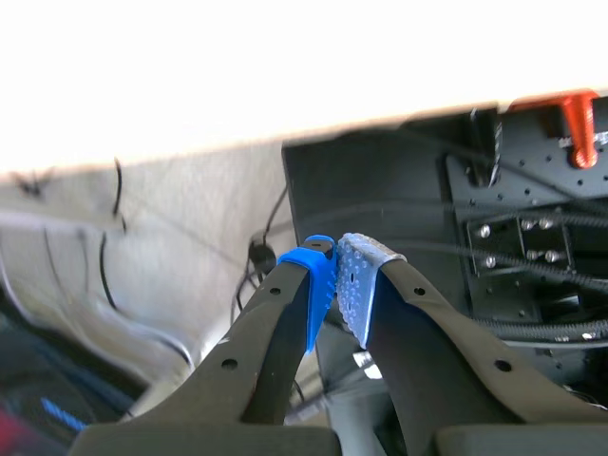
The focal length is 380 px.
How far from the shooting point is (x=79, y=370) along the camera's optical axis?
2.255ft

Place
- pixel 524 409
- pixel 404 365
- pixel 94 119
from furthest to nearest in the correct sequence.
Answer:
pixel 94 119
pixel 404 365
pixel 524 409

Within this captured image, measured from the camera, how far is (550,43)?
0.142 meters

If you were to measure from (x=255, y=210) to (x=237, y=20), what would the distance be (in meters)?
0.706

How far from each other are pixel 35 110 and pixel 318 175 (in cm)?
26.0

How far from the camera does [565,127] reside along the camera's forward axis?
1.248ft

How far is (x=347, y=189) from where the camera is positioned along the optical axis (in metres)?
0.363

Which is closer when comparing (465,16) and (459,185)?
(465,16)

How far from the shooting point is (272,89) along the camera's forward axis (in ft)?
0.428

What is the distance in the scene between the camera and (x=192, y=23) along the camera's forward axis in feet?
0.418

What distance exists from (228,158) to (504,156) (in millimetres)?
592

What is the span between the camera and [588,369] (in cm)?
38.2

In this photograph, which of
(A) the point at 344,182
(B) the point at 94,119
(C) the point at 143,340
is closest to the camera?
(B) the point at 94,119

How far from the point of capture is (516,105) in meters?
0.390

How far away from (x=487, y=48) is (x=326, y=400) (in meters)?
0.307

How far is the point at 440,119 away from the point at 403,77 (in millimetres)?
264

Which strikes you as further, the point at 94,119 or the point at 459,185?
the point at 459,185

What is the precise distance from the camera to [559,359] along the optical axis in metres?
0.381

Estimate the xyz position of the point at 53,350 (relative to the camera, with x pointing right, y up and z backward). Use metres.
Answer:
(-0.468, -0.212, -0.683)

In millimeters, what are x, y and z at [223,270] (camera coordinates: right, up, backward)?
(-182, -76, -821)

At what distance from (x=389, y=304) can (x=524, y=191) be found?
357mm

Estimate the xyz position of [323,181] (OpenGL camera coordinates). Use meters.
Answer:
(0.016, 0.052, -0.361)
